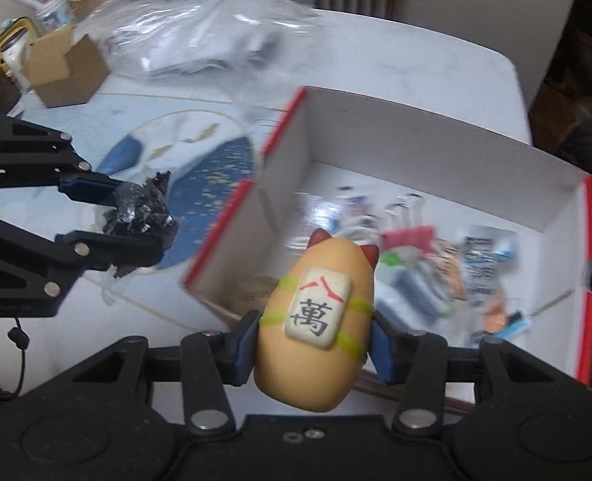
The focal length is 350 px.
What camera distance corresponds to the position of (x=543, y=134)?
3.999 ft

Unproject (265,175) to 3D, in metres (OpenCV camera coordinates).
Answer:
(-0.024, -0.051, 0.267)

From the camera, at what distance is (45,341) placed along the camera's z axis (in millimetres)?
309

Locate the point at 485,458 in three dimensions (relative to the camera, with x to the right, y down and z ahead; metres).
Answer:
(0.029, 0.035, 0.041)

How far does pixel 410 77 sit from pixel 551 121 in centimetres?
137.1

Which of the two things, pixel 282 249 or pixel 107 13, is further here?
pixel 107 13

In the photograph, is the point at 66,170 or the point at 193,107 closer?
the point at 66,170

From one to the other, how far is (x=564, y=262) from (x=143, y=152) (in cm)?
48.1

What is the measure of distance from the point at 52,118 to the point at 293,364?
65.4 cm

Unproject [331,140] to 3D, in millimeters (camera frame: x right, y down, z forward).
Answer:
(34, -99, 333)

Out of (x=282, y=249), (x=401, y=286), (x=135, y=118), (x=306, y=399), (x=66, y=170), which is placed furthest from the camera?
(x=135, y=118)

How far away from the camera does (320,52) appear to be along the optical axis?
469 millimetres

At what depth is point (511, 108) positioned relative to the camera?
0.385m

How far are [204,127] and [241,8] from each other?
169 mm

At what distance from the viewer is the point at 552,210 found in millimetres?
266

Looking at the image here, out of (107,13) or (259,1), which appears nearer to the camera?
(259,1)

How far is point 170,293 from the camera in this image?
31.9cm

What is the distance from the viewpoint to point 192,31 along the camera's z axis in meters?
0.409

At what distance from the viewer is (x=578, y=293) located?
192 mm

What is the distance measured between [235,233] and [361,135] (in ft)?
0.503

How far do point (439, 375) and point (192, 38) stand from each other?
0.489m

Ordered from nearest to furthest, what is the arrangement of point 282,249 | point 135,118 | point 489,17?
point 282,249 < point 135,118 < point 489,17

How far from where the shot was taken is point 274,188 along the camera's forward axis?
0.293 meters
